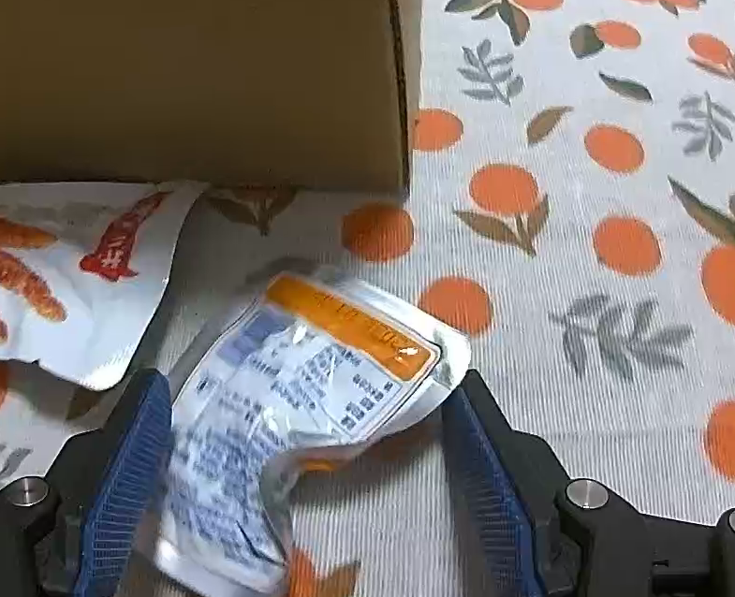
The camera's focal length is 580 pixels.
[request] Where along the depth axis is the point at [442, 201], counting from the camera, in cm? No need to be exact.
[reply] 16
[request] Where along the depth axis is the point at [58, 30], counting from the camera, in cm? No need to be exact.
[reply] 12
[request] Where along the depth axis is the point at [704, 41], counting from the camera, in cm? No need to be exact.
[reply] 20
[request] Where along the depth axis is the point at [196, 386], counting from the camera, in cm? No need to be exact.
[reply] 13
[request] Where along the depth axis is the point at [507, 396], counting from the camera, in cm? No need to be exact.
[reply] 13
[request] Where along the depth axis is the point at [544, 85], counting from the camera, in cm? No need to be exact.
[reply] 19
